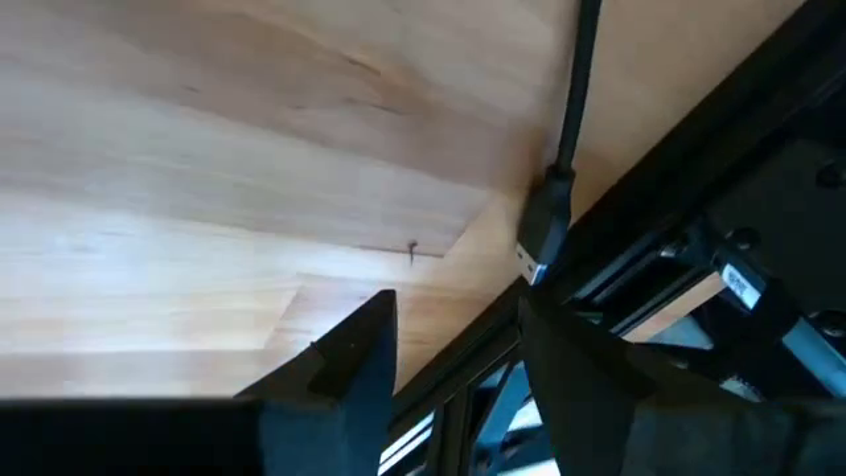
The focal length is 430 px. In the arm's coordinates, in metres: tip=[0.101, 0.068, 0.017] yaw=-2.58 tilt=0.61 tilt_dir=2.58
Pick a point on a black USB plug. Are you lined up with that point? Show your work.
Black USB plug: at (542, 232)
Spot straight below the gripper: (427, 221)
Error right in the picture ~ 0.037 m
Error up in the picture ~ -0.011 m
Picture right, in the arm's axes = (cos(yaw), sin(yaw)) = (cos(-2.58), sin(-2.58)) = (-0.846, -0.533)
Picture up, in the arm's axes = (-sin(yaw), cos(yaw)) = (0.533, -0.846)
Move = error right * picture right + error up * picture up = 0.037 * (-0.846, -0.533) + (-0.011) * (0.533, -0.846) = (-0.037, -0.010) m
Target = tip + move = (0.101, 0.068) + (-0.037, -0.010) = (0.064, 0.058) m
Distance to move = sqrt((-0.037)**2 + (-0.010)**2) = 0.038 m
Lined up (within 0.02 m)? 0.038 >= 0.02, so no
